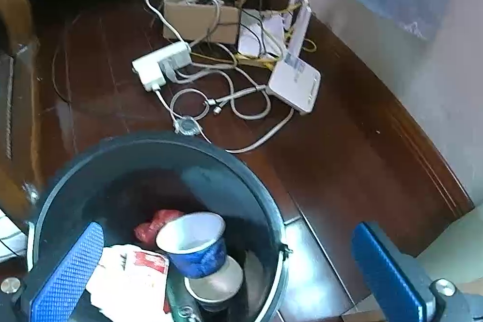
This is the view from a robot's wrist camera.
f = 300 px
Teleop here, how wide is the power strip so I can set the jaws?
3.3 inches

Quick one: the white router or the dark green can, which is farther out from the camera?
The white router

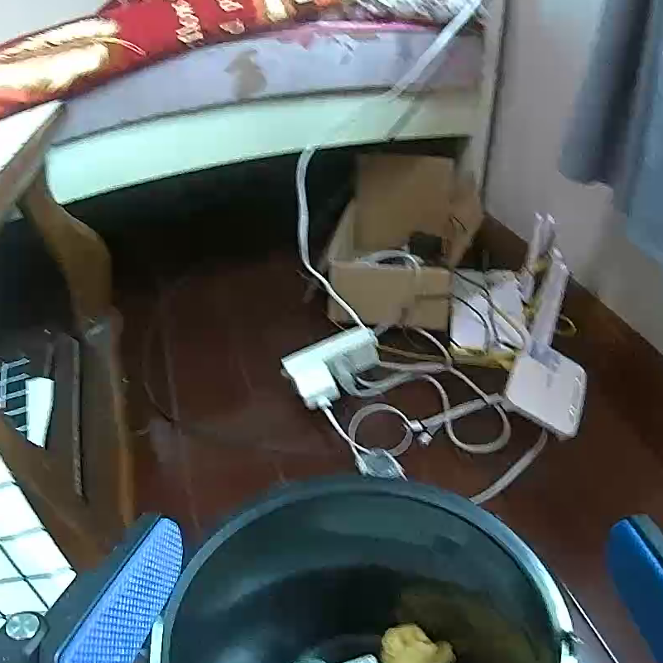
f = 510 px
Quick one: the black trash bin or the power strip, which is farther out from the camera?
The power strip

